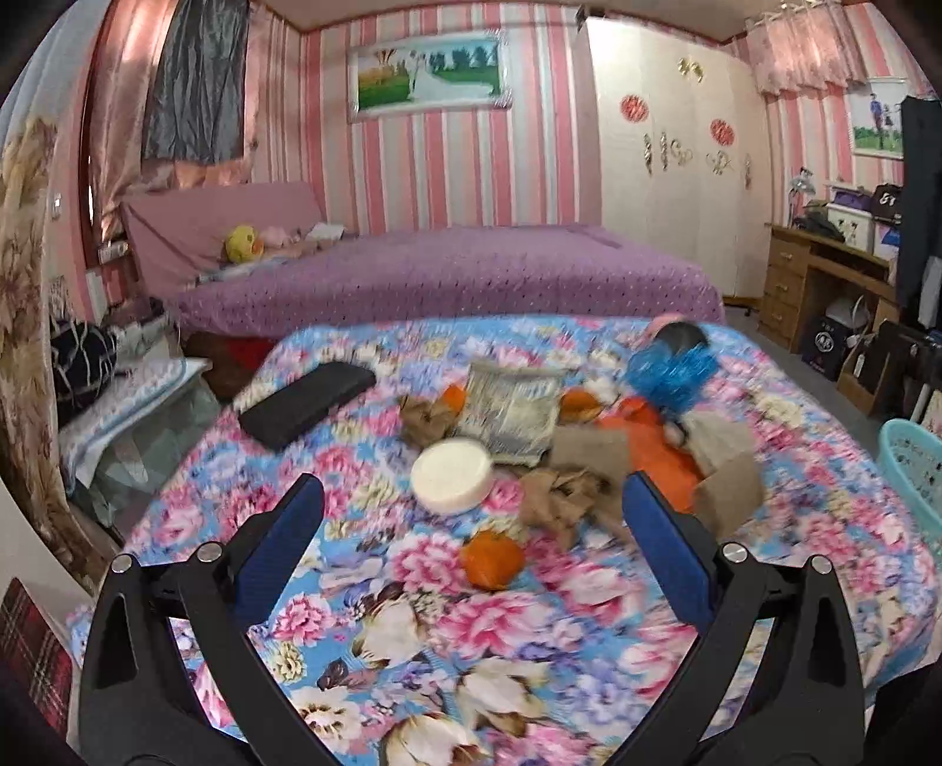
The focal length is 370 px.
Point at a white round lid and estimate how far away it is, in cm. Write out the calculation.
Position in the image: (453, 474)
Opposite edges: (412, 489), (491, 463)
Size in the image = √((491 - 412)² + (489 - 463)²) = 83 px
Actual size ≈ 5.9 cm
Depth = focal length × actual size / size in the image = 370 × 5.9 / 83 = 26.3 cm
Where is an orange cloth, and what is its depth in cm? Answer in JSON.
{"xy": [672, 469], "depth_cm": 24.4}
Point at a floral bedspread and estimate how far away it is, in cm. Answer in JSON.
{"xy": [404, 666], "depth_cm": 14.0}
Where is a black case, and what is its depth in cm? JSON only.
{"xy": [292, 410], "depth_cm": 33.2}
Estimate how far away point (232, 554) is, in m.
0.062
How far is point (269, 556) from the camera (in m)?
0.070
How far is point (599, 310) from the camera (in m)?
1.036
